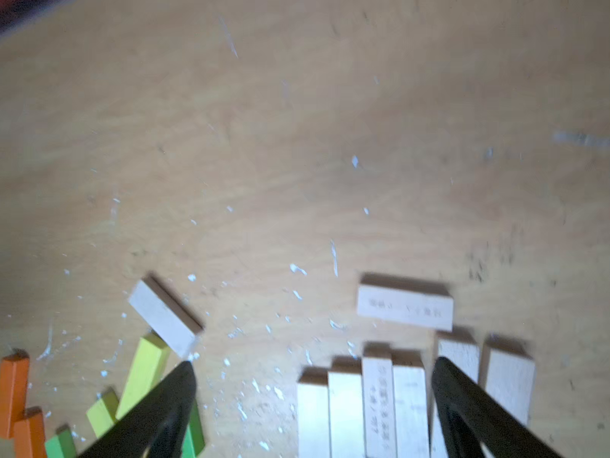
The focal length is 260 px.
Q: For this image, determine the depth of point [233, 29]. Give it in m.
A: About 0.278 m from the camera.
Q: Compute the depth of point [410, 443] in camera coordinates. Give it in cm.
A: That's 20.1 cm.
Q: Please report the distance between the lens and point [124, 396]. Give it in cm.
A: Looks like 27.5 cm.
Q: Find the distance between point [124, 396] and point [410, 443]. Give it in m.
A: 0.286 m
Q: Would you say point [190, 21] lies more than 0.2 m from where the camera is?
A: Yes.
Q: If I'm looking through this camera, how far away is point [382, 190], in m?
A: Its depth is about 0.227 m.
